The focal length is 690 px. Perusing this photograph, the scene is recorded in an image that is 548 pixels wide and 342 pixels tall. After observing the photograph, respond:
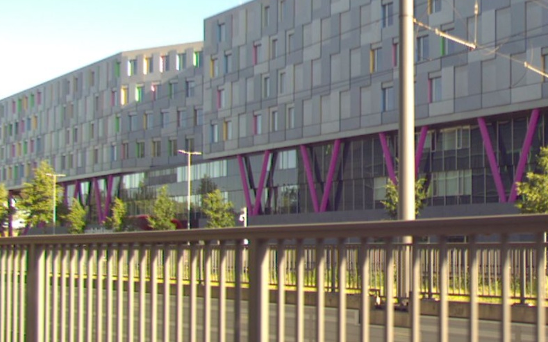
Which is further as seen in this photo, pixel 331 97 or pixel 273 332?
pixel 331 97

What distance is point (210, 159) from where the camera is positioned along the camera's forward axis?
271ft

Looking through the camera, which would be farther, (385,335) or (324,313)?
(324,313)

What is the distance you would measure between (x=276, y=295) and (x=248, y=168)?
6329cm

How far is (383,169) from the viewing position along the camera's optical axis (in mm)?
63063

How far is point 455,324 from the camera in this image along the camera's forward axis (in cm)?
1134

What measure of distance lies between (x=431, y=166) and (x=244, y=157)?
82.9ft

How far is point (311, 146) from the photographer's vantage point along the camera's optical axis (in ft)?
227

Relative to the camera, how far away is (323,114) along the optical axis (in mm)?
68087

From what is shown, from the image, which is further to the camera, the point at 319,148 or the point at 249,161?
the point at 249,161

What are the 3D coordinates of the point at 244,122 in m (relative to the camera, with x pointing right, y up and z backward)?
(-2.97, 5.10, -77.95)

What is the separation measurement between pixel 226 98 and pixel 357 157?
21.1 metres

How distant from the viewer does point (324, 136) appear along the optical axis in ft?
222

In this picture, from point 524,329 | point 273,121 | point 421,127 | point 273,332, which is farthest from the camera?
point 273,121

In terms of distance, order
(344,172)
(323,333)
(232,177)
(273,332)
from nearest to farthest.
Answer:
(323,333) → (273,332) → (344,172) → (232,177)

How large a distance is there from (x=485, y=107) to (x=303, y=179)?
22.1m

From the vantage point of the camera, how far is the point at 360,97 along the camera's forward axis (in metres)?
64.2

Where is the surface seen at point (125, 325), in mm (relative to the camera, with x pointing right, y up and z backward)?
(-4060, -4207, -20048)

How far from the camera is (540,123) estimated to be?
51.0 meters

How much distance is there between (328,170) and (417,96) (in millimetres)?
12560

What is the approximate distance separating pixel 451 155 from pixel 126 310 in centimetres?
4178

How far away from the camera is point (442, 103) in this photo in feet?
185

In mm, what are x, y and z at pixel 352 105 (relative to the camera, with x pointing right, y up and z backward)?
(7424, 5917, -64891)
